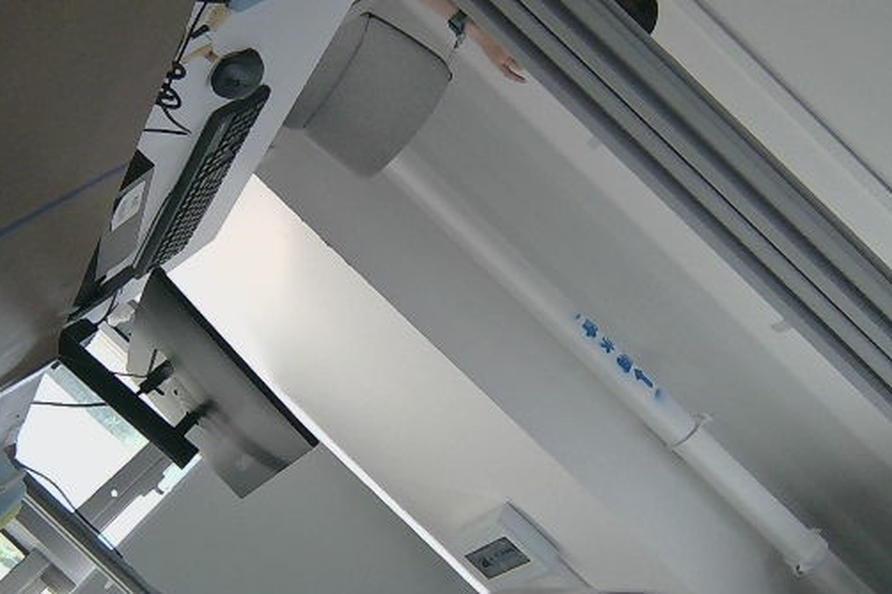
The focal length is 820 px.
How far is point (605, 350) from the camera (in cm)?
257.2
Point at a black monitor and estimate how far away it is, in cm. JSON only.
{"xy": [247, 437], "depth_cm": 121.2}
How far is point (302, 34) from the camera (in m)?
1.292
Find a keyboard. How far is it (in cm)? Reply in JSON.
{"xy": [227, 126], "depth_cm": 127.6}
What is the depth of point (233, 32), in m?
1.068
